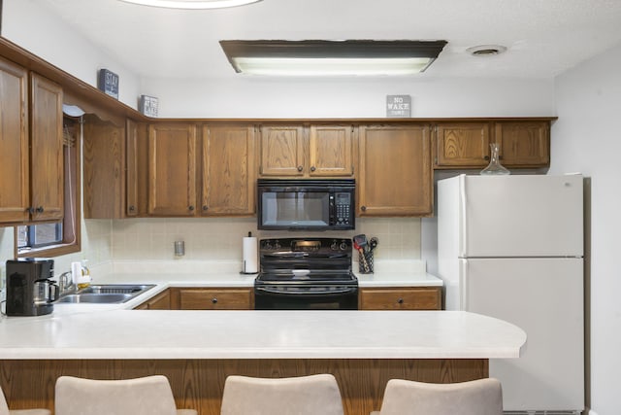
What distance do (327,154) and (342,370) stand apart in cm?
215

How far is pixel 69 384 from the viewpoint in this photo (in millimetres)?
1591

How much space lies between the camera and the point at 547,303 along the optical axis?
10.6 feet

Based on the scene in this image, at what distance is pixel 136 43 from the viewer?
3.10m

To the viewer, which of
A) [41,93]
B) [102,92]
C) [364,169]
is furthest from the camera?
[364,169]

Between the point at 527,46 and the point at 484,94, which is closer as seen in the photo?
the point at 527,46

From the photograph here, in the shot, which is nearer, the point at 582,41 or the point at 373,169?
the point at 582,41

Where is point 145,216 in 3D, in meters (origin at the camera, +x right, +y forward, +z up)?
(-1.27, 3.84, -0.07)

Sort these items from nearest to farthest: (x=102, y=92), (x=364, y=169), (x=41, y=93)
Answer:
(x=41, y=93) → (x=102, y=92) → (x=364, y=169)

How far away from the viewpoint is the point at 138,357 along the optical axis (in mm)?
1728

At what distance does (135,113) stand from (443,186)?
2287mm

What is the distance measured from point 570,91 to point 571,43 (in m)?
0.71

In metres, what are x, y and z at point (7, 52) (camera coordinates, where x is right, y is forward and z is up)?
(-1.25, 2.06, 0.64)

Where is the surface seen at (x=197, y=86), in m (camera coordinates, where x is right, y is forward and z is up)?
(-0.90, 3.99, 0.96)

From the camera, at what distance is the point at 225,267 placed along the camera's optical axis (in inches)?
162

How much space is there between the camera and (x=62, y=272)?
3.34m

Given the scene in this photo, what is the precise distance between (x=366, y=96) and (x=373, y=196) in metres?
0.81

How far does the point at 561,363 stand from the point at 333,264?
1733mm

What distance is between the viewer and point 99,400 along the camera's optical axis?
1574 mm

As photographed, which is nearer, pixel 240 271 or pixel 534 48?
pixel 534 48

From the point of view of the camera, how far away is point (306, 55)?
3107 millimetres

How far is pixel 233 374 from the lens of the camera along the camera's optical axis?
192cm

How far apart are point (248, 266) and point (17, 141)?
208 cm
